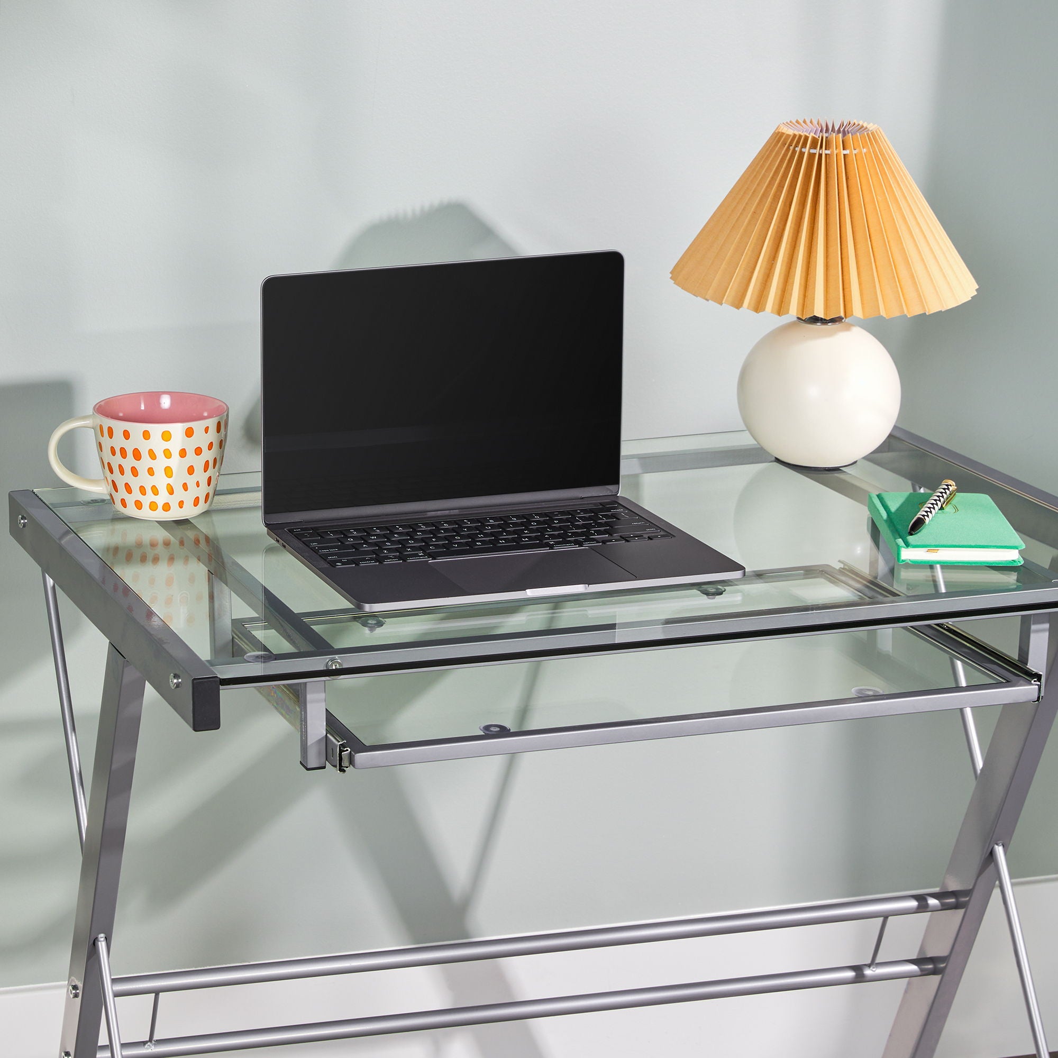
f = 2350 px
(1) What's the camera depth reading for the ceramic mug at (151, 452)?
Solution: ~1.78 m
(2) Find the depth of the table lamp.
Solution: ~1.88 m
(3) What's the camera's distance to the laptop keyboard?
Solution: ~1.80 m
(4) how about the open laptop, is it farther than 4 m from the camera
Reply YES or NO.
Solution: NO
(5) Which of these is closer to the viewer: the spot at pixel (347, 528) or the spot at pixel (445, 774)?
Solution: the spot at pixel (347, 528)
